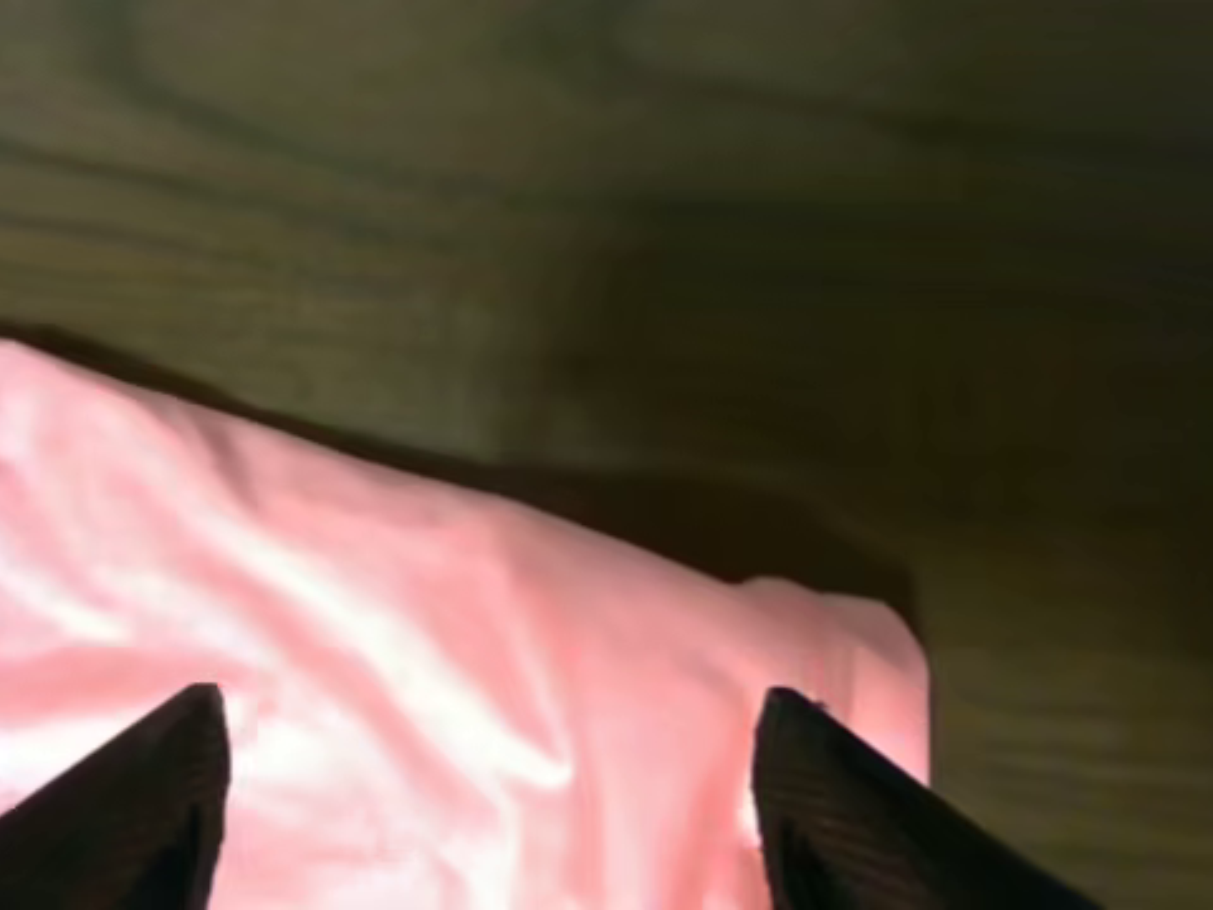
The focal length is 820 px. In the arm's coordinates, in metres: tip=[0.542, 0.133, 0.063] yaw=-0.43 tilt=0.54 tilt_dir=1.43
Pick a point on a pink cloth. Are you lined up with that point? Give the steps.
Pink cloth: pixel (13, 544)
Spot straight below the gripper: (545, 667)
Error right in the picture ≈ -0.118 m
Error up in the picture ≈ 0.021 m
Picture right, in the arm's axes = (cos(yaw), sin(yaw)) = (cos(-0.43), sin(-0.43)) = (0.909, -0.417)
Picture up, in the arm's axes = (-sin(yaw), cos(yaw)) = (0.417, 0.909)
Move = error right × picture right + error up × picture up = -0.118 × (0.909, -0.417) + 0.021 × (0.417, 0.909) = (-0.099, 0.068) m
Goal = tip + move = (0.542, 0.133) + (-0.099, 0.068) = (0.443, 0.201) m
Distance to move = √((-0.099)² + 0.068²) = 0.120 m
Lined up (within 0.02 m)? 0.120 ≥ 0.02, so no
